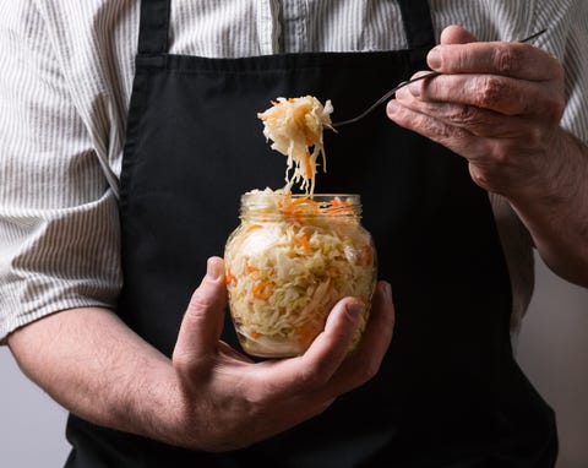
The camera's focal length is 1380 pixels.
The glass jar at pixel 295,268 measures 3.7 inches across.
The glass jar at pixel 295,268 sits 31.9 inches from the camera.
